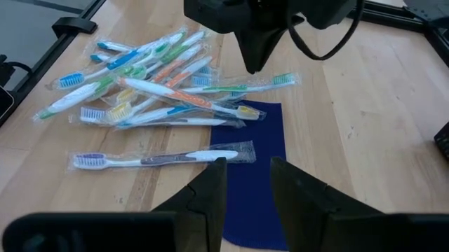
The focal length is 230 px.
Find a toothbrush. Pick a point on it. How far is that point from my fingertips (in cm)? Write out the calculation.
Where the fingertips would meet: pixel (247, 165), depth ≈ 10.9 cm
Toothbrush: pixel (88, 161), depth ≈ 23.8 cm
Forward = object depth − fingertip depth = 23.8 − 10.9 = 12.9 cm
Right of the fingertips ≈ -15.5 cm
Down from the fingertips ≈ 1.8 cm
Straight-line distance = √(forward² + right² + down²) = √(12.9² + (-15.5)² + 1.8²) = 20.2 cm
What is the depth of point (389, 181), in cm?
29.3
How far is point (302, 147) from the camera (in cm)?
30.1
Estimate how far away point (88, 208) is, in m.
0.218
